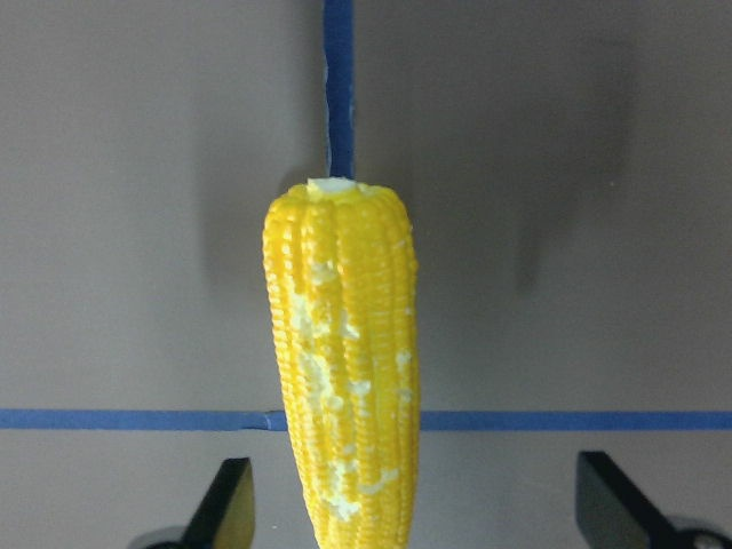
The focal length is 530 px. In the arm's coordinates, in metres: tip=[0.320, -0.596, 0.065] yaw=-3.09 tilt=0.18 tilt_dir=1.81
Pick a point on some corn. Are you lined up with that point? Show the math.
Corn: pixel (339, 252)
Going straight down, the gripper lands at: (403, 423)
Offset right in the picture ≈ -0.020 m
Offset up in the picture ≈ 0.064 m
Picture right, in the arm's axes = (cos(yaw), sin(yaw)) = (cos(-3.09), sin(-3.09)) = (-0.999, -0.052)
Picture up, in the arm's axes = (-sin(yaw), cos(yaw)) = (0.052, -0.999)
Move = offset right × picture right + offset up × picture up = -0.020 × (-0.999, -0.052) + 0.064 × (0.052, -0.999) = (0.023, -0.063) m
New position = tip + move = (0.320, -0.596) + (0.023, -0.063) = (0.343, -0.659) m
Length of the move = √(0.023² + (-0.063)²) = 0.067 m
Lined up (within 0.02 m)? 0.067 ≥ 0.02, so no
